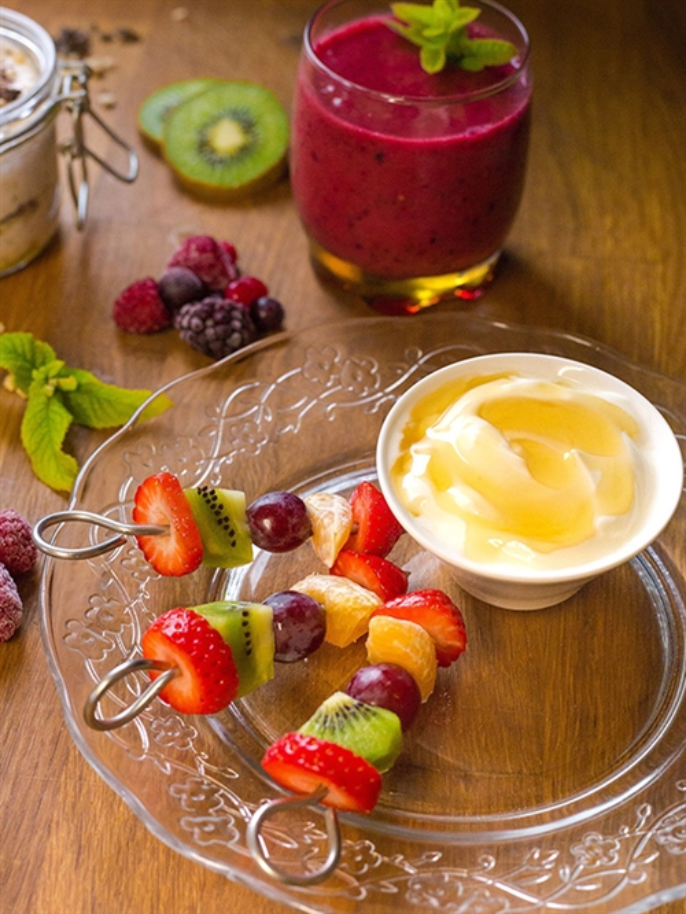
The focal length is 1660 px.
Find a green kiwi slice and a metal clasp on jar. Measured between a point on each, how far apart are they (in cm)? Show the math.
Green kiwi slice: at (227, 140), depth ~ 68.1 cm
Metal clasp on jar: at (78, 142), depth ~ 63.7 cm
Difference across the image ~ 5.4 cm
Depth difference = 68.1 - 63.7 = 4.4 cm
Total distance = sqrt(difference across the image**2 + depth difference**2) = sqrt(5.4**2 + 4.4**2) = 7.0 cm
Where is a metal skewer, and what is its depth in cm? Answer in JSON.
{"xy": [95, 523], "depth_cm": 50.1}
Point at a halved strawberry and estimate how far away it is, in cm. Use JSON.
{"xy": [324, 771], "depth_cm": 44.0}
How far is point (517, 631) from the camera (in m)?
0.511
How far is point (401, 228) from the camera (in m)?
0.587
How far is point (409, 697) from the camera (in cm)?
47.5
